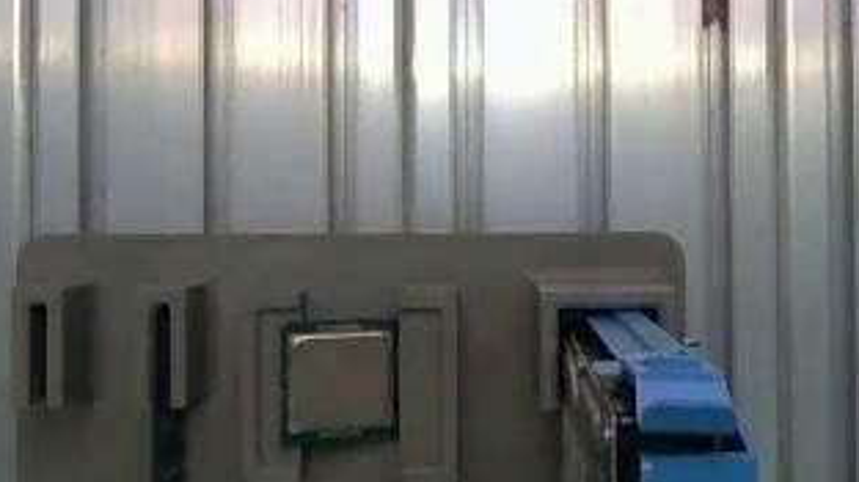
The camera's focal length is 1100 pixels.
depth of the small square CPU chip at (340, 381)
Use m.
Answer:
0.329
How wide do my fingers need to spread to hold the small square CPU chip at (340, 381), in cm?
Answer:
3.1
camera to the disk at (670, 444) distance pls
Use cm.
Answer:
19.2
